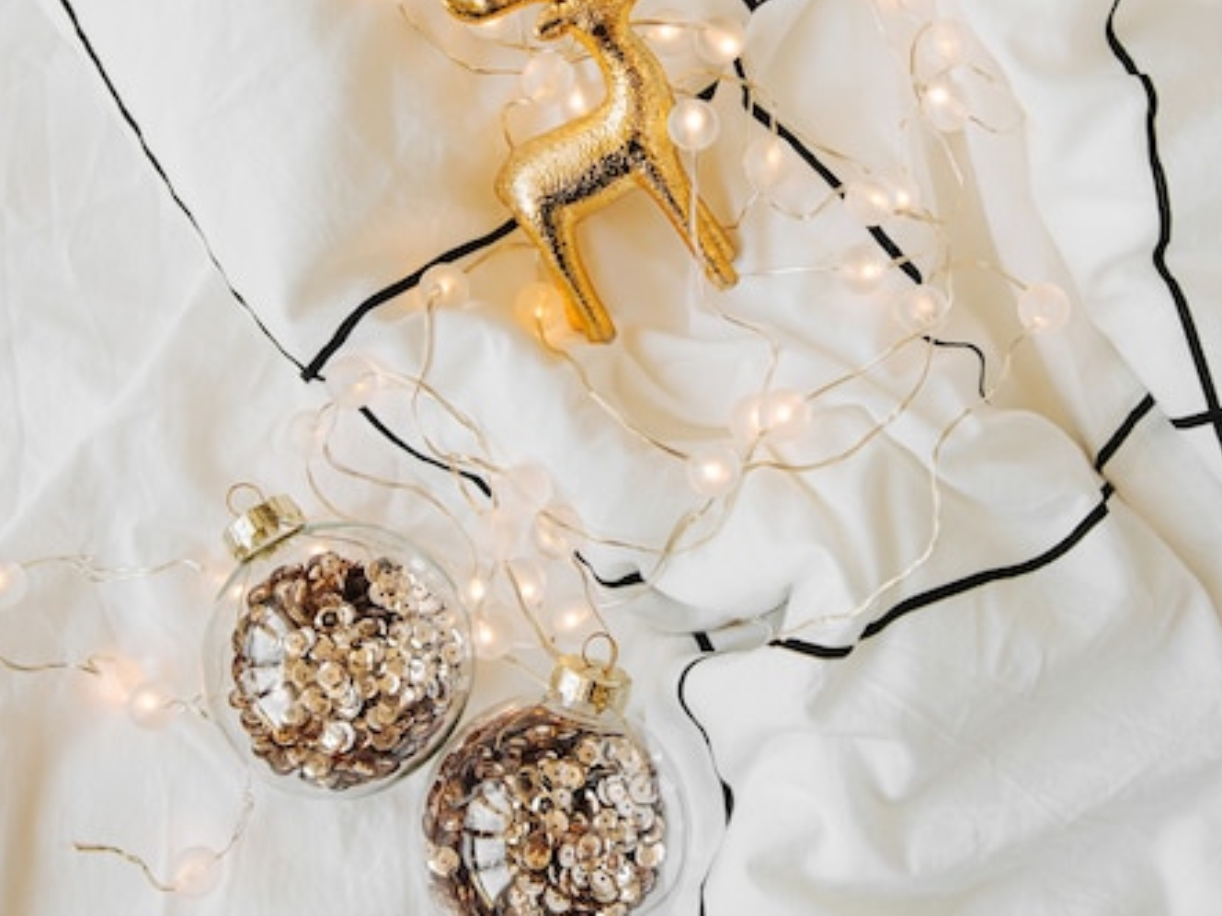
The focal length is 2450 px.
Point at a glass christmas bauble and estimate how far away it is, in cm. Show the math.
Location: (335, 652)
Edges: (260, 500), (395, 779)
Size in the image = sqrt((395 - 260)**2 + (779 - 500)**2) = 310 px
Physical size ~ 9.0 cm
Depth = focal length * physical size / size in the image = 2450 * 9.0 / 310 = 71.1 cm
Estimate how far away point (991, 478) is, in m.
0.72
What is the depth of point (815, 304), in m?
0.75
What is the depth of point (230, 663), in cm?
71.9
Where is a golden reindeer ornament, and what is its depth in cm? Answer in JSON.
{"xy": [594, 133], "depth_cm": 71.8}
